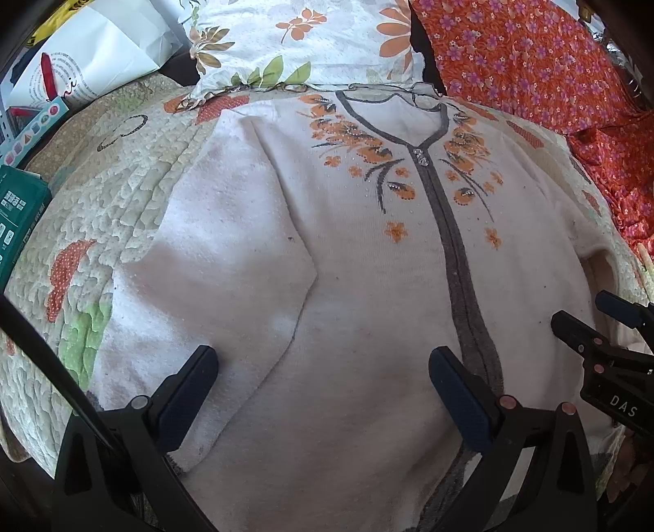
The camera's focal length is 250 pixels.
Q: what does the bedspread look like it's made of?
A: it looks like quilted, padded fabric.
Q: Say the depth of the pale cardigan located at 360,286. Roughly is fine. Spell it out.
A: Fifteen centimetres.
Q: I need to know: is point 306,70 nearer the camera than point 120,340 is? (yes/no)
A: No.
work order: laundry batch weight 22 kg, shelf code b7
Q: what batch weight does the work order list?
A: 22 kg
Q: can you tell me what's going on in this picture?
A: a pale zip-up top with orange flower embroidery is spread out on a quilted bedspread, with black gripper jaws reaching in from the bottom and right.
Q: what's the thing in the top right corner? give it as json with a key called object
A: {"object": "red floral fabric"}
